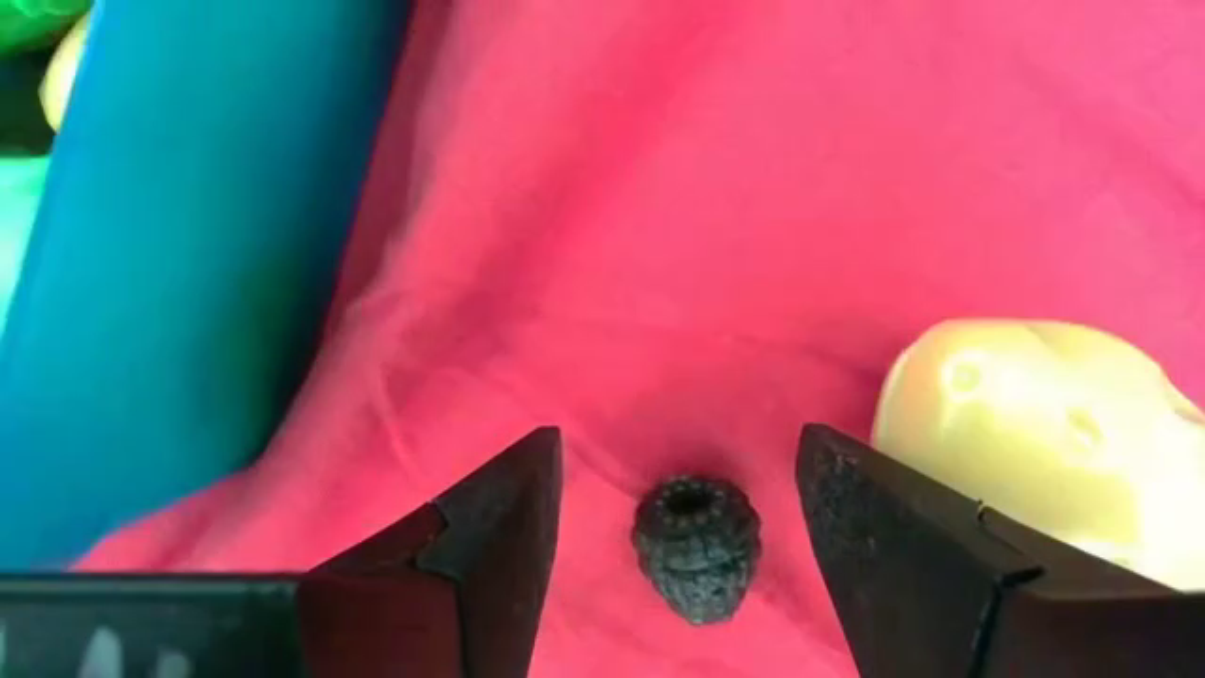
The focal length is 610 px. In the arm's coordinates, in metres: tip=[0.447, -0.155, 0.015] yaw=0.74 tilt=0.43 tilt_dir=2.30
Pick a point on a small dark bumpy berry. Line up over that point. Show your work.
Small dark bumpy berry: pixel (697, 528)
Where the gripper would land: (658, 446)
Error right in the image: about 0.006 m
Error up in the image: about -0.014 m
Image right, in the arm's axes = (cos(yaw), sin(yaw)) = (cos(0.74), sin(0.74)) = (0.738, 0.674)
Image up, in the arm's axes = (-sin(yaw), cos(yaw)) = (-0.674, 0.738)
Move = error right * image right + error up * image up = 0.006 * (0.738, 0.674) + (-0.014) * (-0.674, 0.738) = (0.014, -0.006) m
New position = tip + move = (0.447, -0.155) + (0.014, -0.006) = (0.461, -0.161) m
Distance to move = sqrt(0.014^2 + (-0.006)^2) = 0.015 m
Lined up already (within 0.02 m)? 0.015 < 0.02, so yes
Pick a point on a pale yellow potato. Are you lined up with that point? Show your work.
Pale yellow potato: pixel (1036, 413)
Where the gripper would land: (658, 446)
Error right in the image: about 0.051 m
Error up in the image: about 0.008 m
Image right, in the arm's axes = (cos(yaw), sin(yaw)) = (cos(0.74), sin(0.74)) = (0.738, 0.674)
Image up, in the arm's axes = (-sin(yaw), cos(yaw)) = (-0.674, 0.738)
Move = error right * image right + error up * image up = 0.051 * (0.738, 0.674) + 0.008 * (-0.674, 0.738) = (0.032, 0.040) m
New position = tip + move = (0.447, -0.155) + (0.032, 0.040) = (0.479, -0.115) m
Distance to move = sqrt(0.032^2 + 0.040^2) = 0.051 m
Lined up (within 0.02 m)? 0.051 >= 0.02, so no
